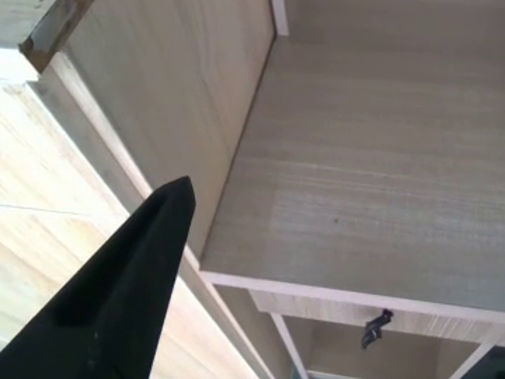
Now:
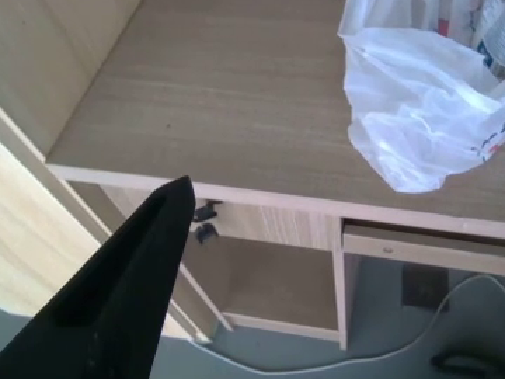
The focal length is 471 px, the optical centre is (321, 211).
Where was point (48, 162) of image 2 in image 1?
[202, 269]
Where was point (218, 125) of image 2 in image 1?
[394, 220]
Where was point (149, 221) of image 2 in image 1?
on the gripper
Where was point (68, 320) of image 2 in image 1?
on the gripper
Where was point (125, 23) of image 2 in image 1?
[255, 88]
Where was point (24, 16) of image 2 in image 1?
[192, 108]
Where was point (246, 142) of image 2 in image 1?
[432, 242]
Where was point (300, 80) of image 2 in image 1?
[474, 161]
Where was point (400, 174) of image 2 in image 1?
out of view
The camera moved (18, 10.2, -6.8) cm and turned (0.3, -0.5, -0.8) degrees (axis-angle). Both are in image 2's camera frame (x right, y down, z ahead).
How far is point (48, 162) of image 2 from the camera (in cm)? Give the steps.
Same point in image 1: (202, 269)
Lens distortion: small
Without the rotation = (202, 269) rotated by (-0.3, 0.5, 0.8) degrees = (205, 270)
Shift in x = 205 - 48 = 157 px
Pixels from centre = 205 - 321 = -116 px
Depth = (focal length * move right - pixels from centre * move ahead) / shift = (471 * 18 - (-116) * (-6.8)) / 157 = (8478 - 788.8) / 157 = 7689.2 / 157 = 49.0 cm
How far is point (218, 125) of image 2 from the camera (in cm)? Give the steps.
Same point in image 1: (394, 220)
Lens distortion: small
Without the rotation = (394, 220) rotated by (-0.3, 0.5, 0.8) degrees = (398, 224)
Shift in x = 398 - 218 = 180 px
Pixels from centre = 398 - 321 = 77 px
Depth = (focal length * move right - pixels from centre * move ahead) / shift = (471 * 18 - 77 * (-6.8)) / 180 = (8478 - (-523.6)) / 180 = 9001.6 / 180 = 50.0 cm
